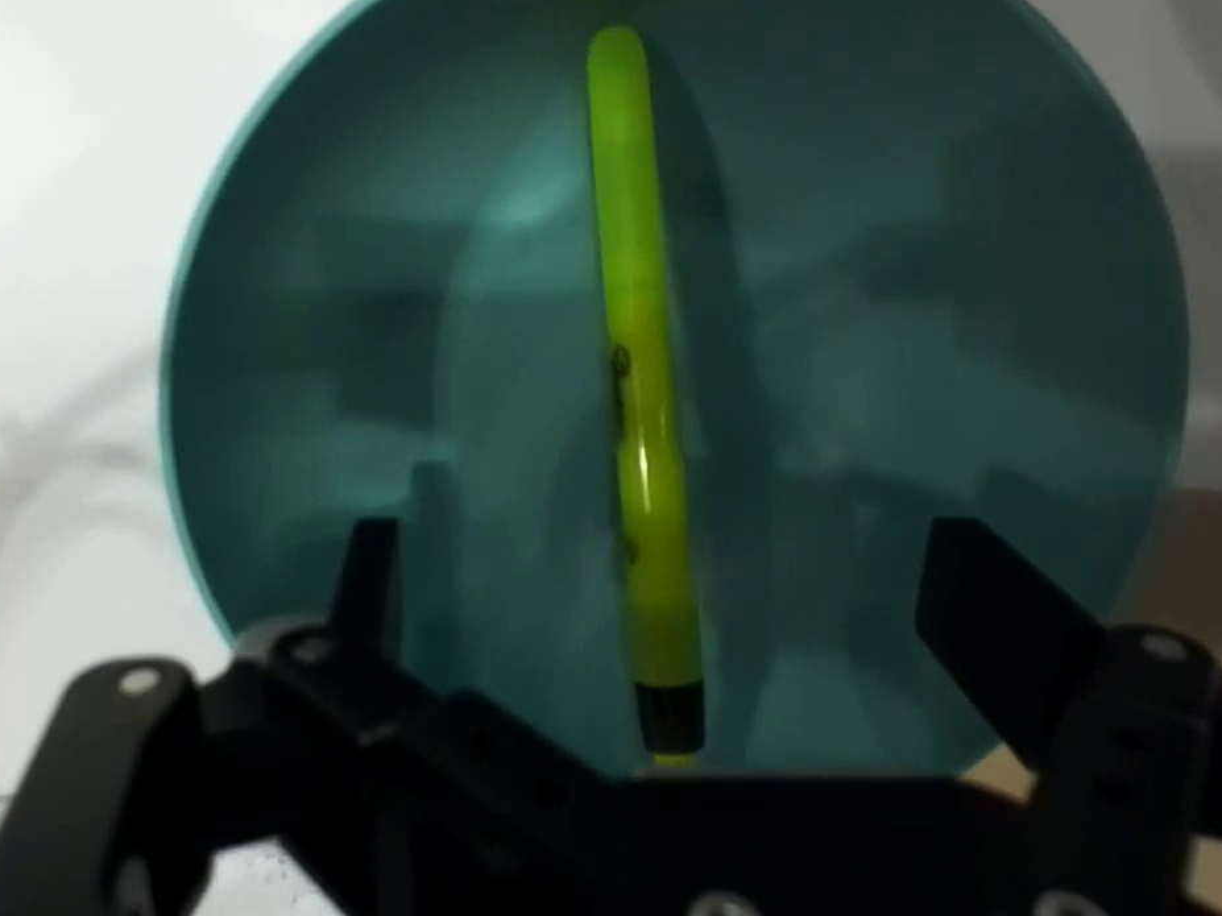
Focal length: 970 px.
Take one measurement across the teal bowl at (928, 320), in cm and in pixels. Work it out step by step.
Actual span ≈ 17.7 cm
Edges: (164, 370), (1187, 370)
Span in pixels = 1187 − 164 = 1023 px
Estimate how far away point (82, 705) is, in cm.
10.4
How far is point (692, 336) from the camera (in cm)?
22.5
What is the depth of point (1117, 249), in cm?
17.0
